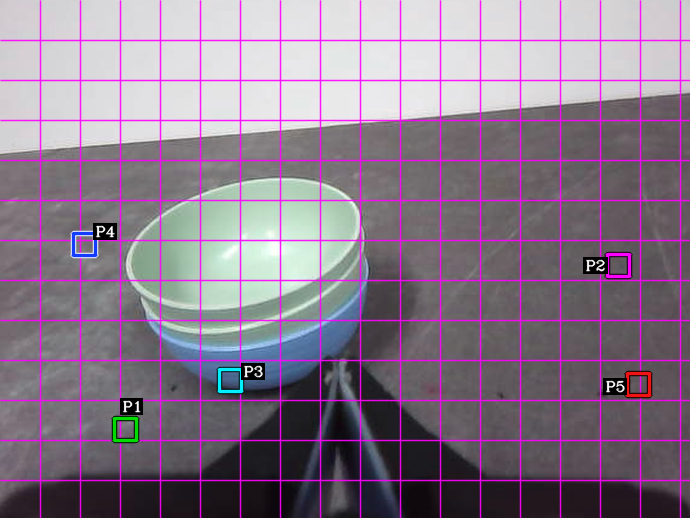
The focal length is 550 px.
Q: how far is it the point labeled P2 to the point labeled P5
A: 0.122 m
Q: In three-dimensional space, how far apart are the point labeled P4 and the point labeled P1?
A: 0.277 m
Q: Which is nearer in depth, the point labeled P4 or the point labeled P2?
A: The point labeled P2
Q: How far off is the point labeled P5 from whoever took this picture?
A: 0.301 m
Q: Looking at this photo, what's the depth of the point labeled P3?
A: 0.303 m
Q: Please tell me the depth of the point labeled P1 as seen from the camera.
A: 0.317 m
